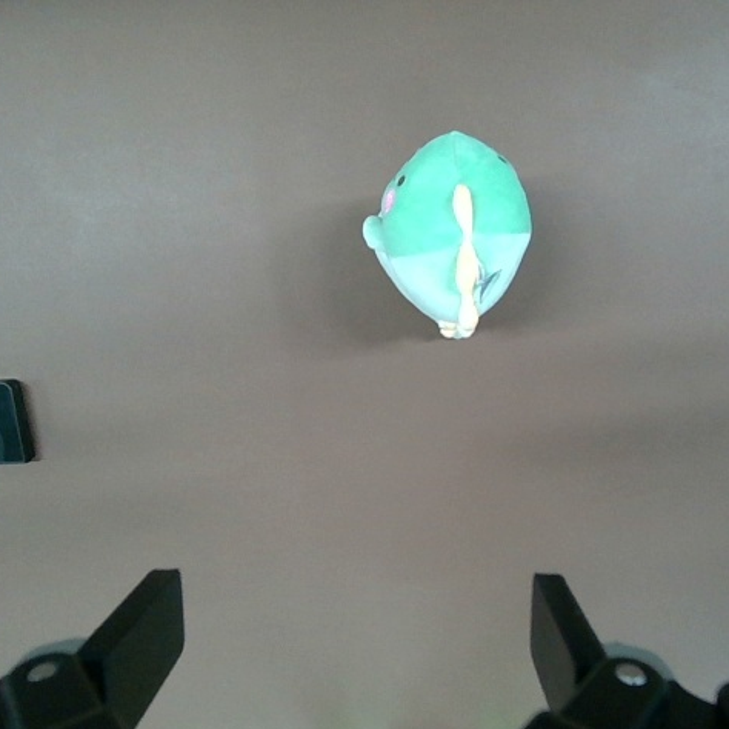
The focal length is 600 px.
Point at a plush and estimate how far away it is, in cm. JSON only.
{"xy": [451, 229], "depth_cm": 37.9}
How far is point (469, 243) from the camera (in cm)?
37.9
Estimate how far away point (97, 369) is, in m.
0.585
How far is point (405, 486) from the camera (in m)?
0.609
